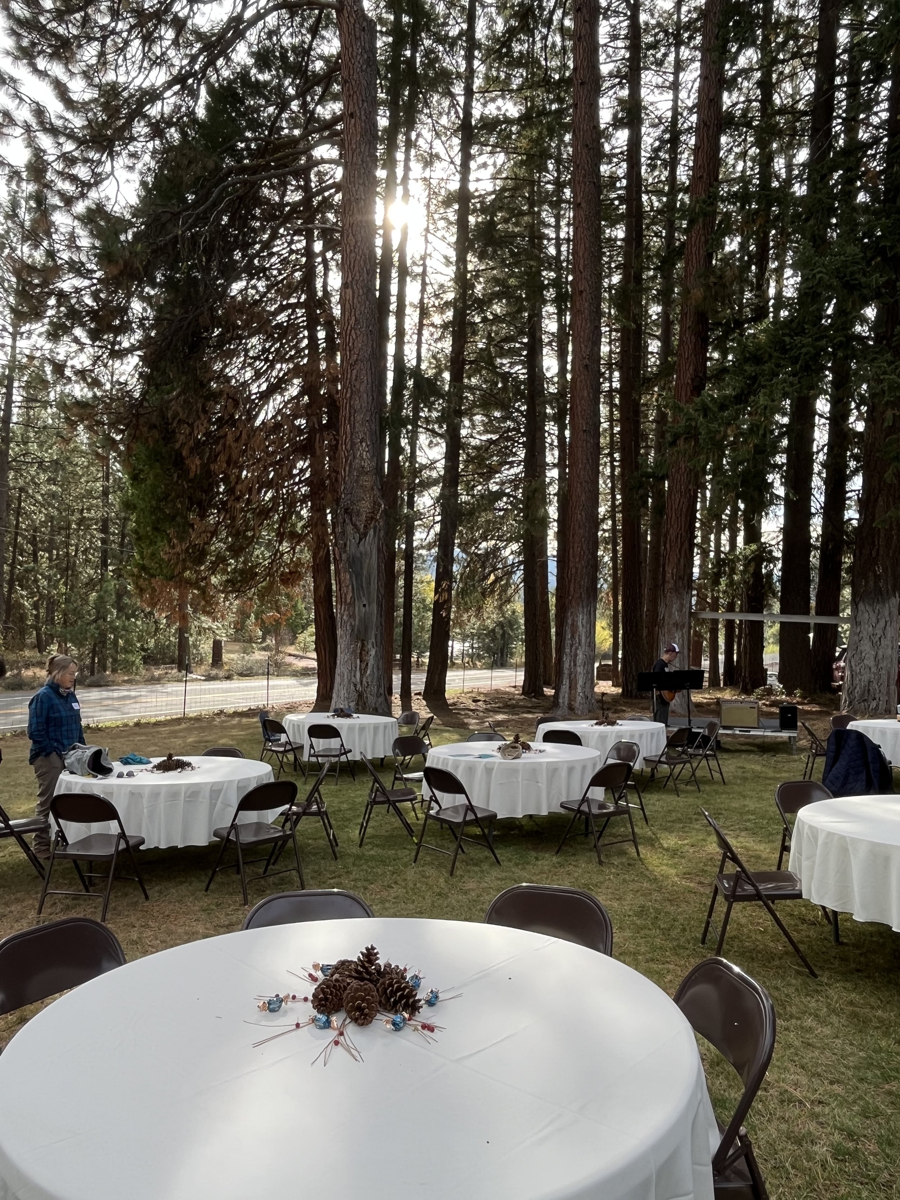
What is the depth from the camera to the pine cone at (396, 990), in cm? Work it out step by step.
Edges: (399, 970), (399, 1013)
Actual span across the line of sight ≈ 12.3 cm
Span in the image = 1013 − 970 = 43 px
Focal length ≈ 830 px
Distance from the camera = focal length × actual span / span in the image = 830 × 12.3 / 43 = 237.4 cm
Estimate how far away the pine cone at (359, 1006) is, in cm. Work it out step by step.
Edges: (361, 981), (361, 1026)
Actual span across the line of sight ≈ 12.5 cm
Span in the image = 1026 − 981 = 45 px
Distance from the camera = focal length × actual span / span in the image = 830 × 12.5 / 45 = 230.6 cm
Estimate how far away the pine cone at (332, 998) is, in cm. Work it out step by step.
Edges: (330, 976), (330, 1016)
Actual span across the line of sight ≈ 11.3 cm
Span in the image = 1016 − 976 = 40 px
Distance from the camera = focal length × actual span / span in the image = 830 × 11.3 / 40 = 234.5 cm
